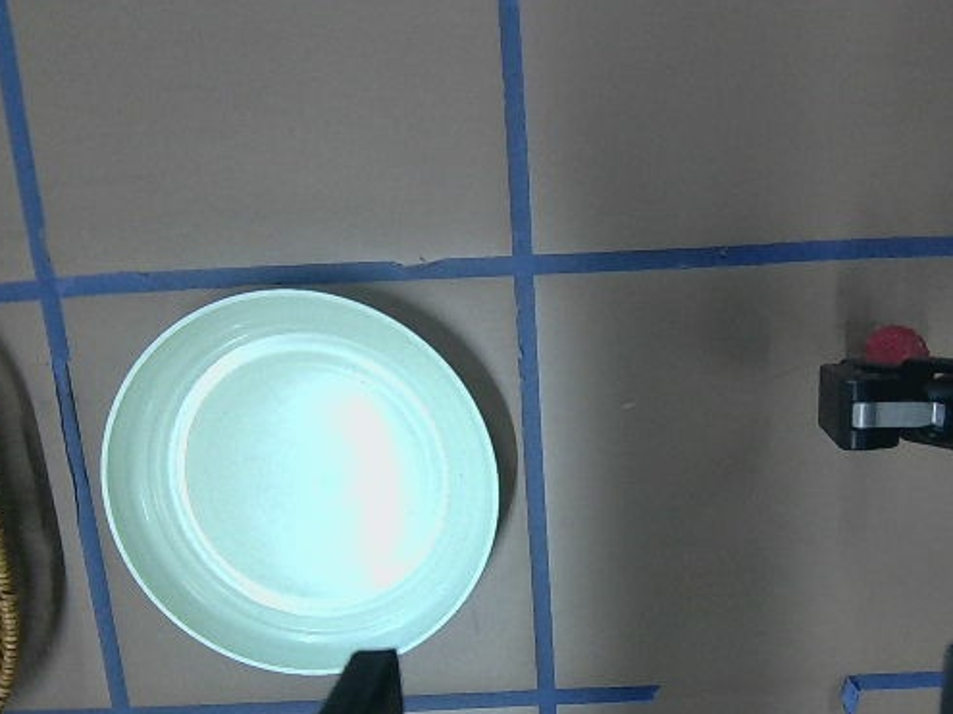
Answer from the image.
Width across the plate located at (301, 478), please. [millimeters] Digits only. 198
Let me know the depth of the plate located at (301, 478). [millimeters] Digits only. 470
